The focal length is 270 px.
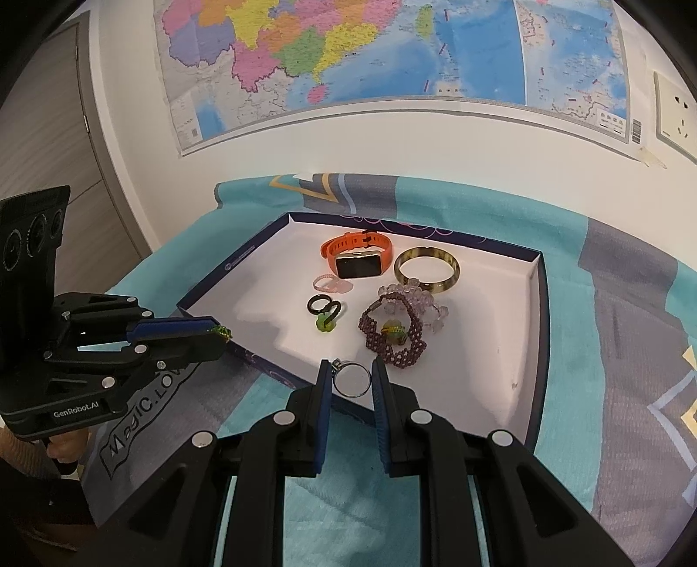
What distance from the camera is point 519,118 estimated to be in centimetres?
19.7

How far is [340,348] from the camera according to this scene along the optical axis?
0.20 metres

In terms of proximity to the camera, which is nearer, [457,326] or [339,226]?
[457,326]

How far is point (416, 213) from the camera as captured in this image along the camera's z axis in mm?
330

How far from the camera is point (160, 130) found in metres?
0.53

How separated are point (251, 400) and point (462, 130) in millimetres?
348

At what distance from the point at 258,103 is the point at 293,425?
1.604 feet

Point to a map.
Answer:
(349, 57)

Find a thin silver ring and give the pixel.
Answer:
[352,380]

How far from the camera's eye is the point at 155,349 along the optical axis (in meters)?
0.11

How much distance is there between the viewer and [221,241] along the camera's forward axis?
14.88 inches

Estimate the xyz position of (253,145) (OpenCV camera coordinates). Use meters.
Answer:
(-0.182, -0.297, 0.421)

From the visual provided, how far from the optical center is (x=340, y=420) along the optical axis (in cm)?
15.7

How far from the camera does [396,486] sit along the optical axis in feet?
0.40

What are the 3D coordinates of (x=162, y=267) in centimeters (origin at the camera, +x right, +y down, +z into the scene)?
(-30.6, -5.6, 35.7)

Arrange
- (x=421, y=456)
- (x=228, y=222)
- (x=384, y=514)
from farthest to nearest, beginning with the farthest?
(x=228, y=222) → (x=384, y=514) → (x=421, y=456)

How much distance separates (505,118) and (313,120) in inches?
10.58

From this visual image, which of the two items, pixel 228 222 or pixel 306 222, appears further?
pixel 228 222

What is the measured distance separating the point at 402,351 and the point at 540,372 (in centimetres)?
9.3
